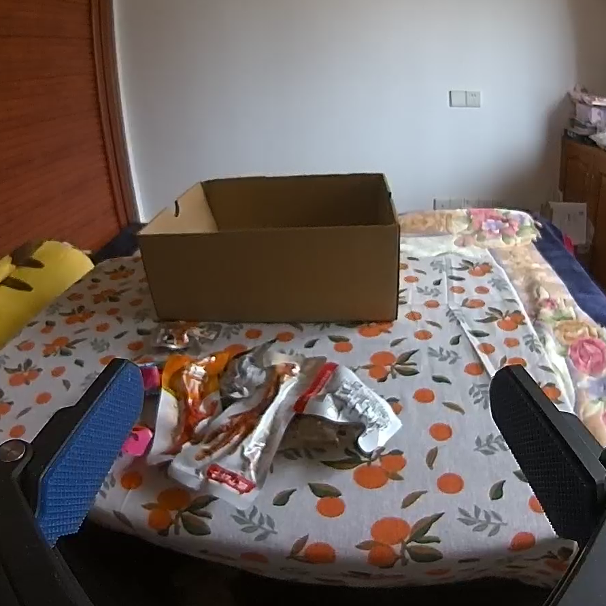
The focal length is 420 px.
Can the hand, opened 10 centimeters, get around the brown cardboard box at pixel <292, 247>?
no
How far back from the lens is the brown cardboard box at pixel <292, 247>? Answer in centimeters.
44.9
